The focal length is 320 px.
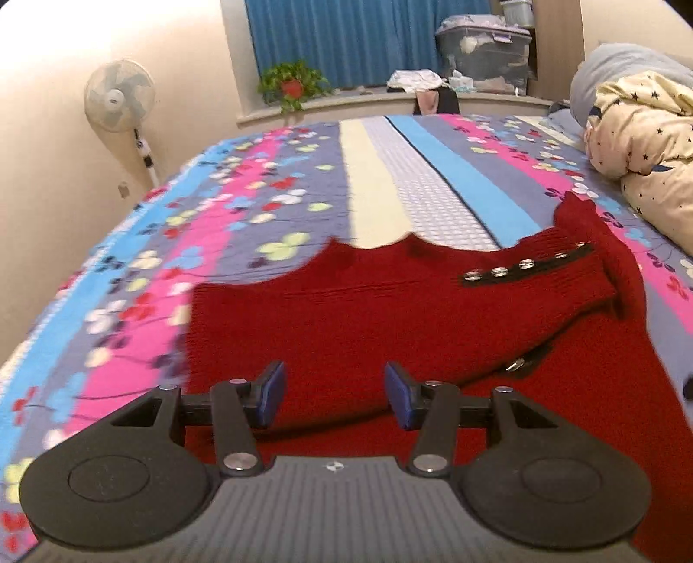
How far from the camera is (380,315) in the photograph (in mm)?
297

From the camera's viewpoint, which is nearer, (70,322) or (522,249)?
(522,249)

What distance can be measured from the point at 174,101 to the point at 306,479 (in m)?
2.050

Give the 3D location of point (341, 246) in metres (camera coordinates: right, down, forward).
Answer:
(0.005, -0.052, 0.394)

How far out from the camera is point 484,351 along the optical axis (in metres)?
0.248

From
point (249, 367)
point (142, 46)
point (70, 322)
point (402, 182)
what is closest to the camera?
point (249, 367)

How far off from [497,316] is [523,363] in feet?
0.166

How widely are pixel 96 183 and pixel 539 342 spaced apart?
1.994 m

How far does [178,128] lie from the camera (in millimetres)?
1578

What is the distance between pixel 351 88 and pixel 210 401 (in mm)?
2478

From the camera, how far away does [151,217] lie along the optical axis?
2.184ft

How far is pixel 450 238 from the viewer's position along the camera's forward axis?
43.3 cm

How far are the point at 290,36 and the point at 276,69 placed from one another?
20.25 inches

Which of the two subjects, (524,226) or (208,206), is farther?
(208,206)

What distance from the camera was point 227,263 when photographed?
452mm

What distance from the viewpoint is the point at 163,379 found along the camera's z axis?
0.957 ft

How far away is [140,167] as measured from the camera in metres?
1.613

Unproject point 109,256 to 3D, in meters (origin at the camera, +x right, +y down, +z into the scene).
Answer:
(-0.467, -0.068, 0.540)

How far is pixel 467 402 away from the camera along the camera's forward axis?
9.0 cm

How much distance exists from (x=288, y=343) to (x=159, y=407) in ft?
0.653

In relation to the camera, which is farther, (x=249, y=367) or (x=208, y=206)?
(x=208, y=206)

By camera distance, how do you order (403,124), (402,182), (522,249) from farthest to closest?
1. (403,124)
2. (402,182)
3. (522,249)

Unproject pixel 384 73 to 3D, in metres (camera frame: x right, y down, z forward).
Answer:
(0.345, -1.570, 1.955)
